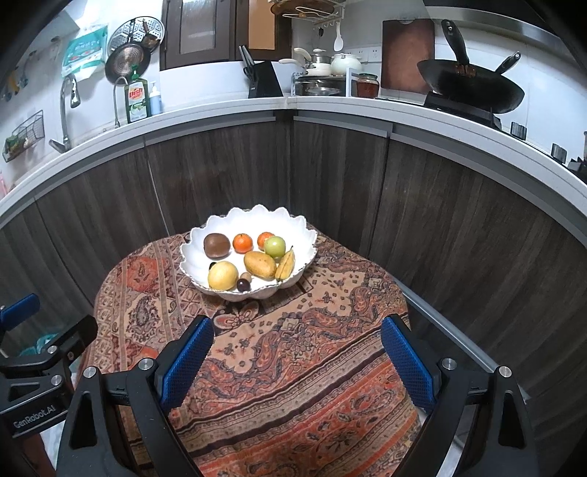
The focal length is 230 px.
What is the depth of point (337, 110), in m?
0.446
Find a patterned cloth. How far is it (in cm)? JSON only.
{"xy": [296, 390], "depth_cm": 27.8}
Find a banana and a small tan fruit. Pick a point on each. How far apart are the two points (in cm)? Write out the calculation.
Banana: at (288, 260), depth ≈ 44.7 cm
Small tan fruit: at (259, 264), depth ≈ 43.7 cm
Difference across the image ≈ 5.6 cm
Depth difference = 44.7 − 43.7 = 1.0 cm
Total distance = √(difference across the image² + depth difference²) = √(5.6² + 1.0²) = 5.7 cm
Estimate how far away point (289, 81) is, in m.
1.003
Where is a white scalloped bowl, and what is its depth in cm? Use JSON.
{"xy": [255, 221], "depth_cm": 55.7}
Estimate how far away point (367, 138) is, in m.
0.428
